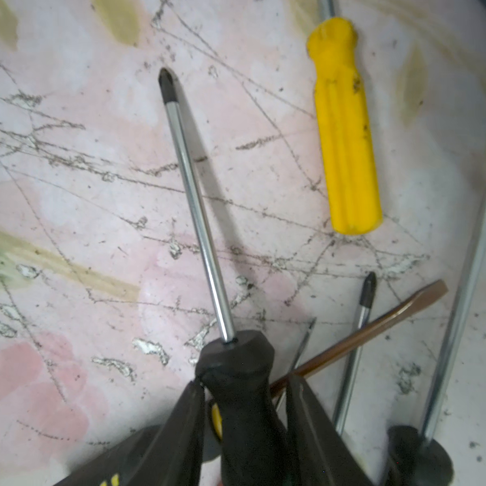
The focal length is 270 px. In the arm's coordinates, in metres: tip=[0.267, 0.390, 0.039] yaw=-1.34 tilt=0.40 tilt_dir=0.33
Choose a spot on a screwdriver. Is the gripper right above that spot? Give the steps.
Screwdriver: at (340, 95)
Spot straight below the gripper: (244, 393)
Offset right in the picture ≈ 0.031 m
Offset up in the picture ≈ 0.096 m
Picture right, in the arm's axes = (cos(yaw), sin(yaw)) = (cos(-1.34), sin(-1.34)) = (0.229, -0.973)
Picture up, in the arm's axes = (-sin(yaw), cos(yaw)) = (0.973, 0.229)
Move = offset right * picture right + offset up * picture up = 0.031 * (0.229, -0.973) + 0.096 * (0.973, 0.229) = (0.101, -0.008) m
New position = tip + move = (0.267, 0.390) + (0.101, -0.008) = (0.368, 0.382) m
Distance to move = sqrt(0.101^2 + (-0.008)^2) = 0.101 m
Lined up (within 0.02 m)? 0.101 >= 0.02, so no
